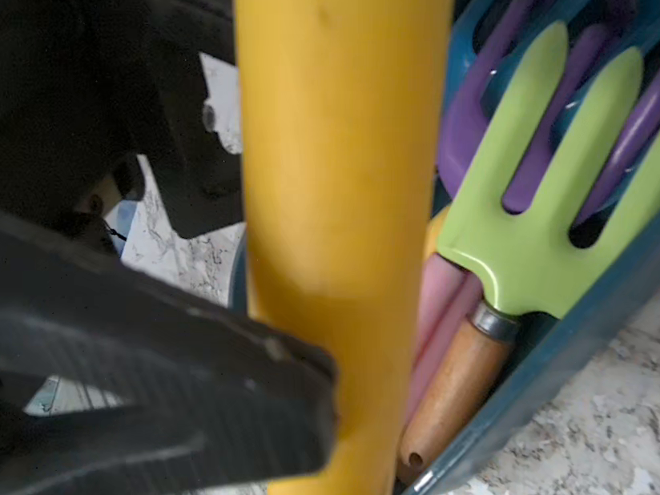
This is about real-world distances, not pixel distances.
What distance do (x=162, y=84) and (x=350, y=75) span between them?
0.081 meters

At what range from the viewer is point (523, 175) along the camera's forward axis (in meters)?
0.215

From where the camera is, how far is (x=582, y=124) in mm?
200

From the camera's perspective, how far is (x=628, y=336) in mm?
207

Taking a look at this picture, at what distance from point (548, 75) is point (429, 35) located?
175mm

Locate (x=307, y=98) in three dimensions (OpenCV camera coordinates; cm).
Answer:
(-0.2, -1.2, 4.9)

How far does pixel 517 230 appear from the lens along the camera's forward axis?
212mm

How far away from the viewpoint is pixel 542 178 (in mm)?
211

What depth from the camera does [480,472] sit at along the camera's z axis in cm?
23.9

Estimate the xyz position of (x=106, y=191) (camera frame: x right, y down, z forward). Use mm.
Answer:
(-53, -12, 126)

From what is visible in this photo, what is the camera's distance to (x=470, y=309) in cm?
22.8

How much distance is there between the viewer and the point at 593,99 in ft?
0.648

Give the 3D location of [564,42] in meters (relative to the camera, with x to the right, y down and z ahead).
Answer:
(0.084, -0.068, 0.202)

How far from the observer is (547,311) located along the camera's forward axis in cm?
21.2
